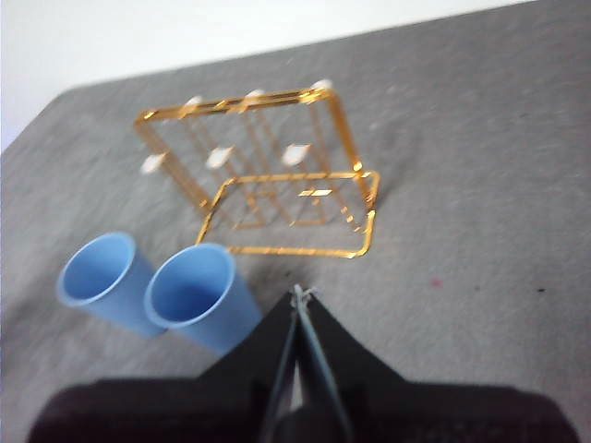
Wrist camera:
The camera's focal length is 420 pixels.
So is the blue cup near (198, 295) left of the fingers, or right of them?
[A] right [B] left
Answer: [B] left
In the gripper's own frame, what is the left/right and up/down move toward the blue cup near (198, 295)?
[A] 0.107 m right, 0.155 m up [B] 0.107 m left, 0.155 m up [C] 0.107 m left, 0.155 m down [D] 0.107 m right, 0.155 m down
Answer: [C] 0.107 m left, 0.155 m down
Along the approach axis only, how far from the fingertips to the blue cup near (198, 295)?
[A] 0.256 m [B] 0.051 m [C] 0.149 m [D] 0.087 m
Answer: [A] 0.256 m
